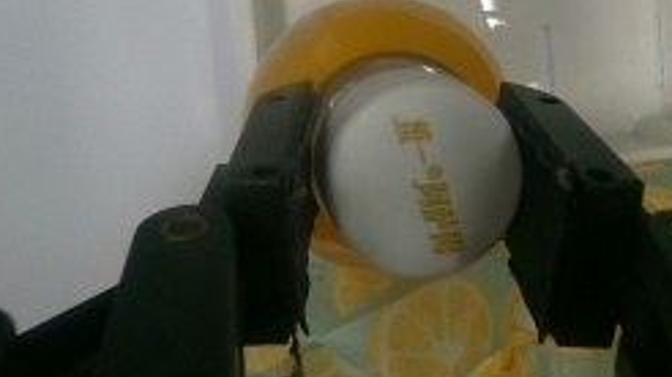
Depth estimate for the cloth at [424, 359], please. -> Around 18.8 cm.
What's the distance from my viewpoint to the white cap? -> Around 8.8 cm.
Measure the width of the white cap from the image. -> Around 3.0 cm.
